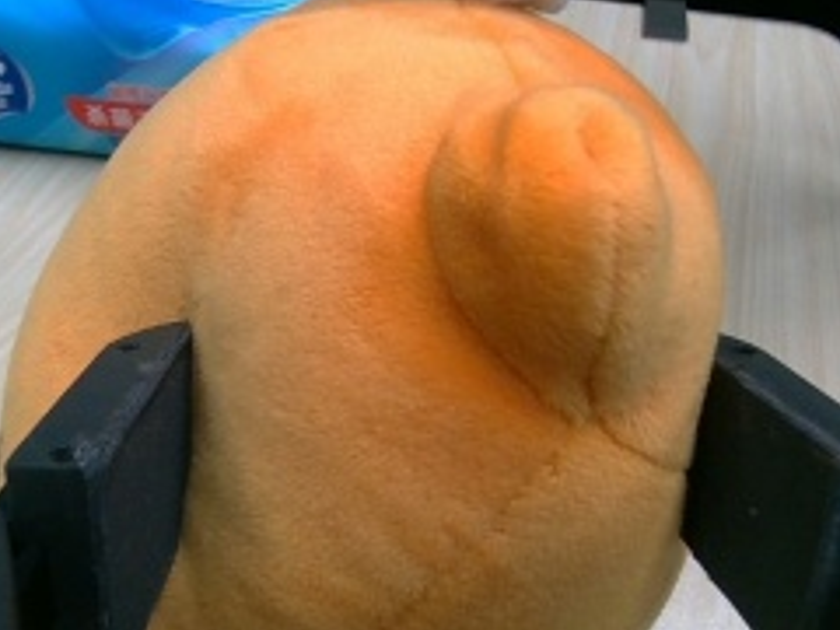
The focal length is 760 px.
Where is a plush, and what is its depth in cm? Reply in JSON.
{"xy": [404, 197], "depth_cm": 8.1}
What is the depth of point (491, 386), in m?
0.078
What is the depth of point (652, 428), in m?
0.079
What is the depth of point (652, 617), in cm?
9.0
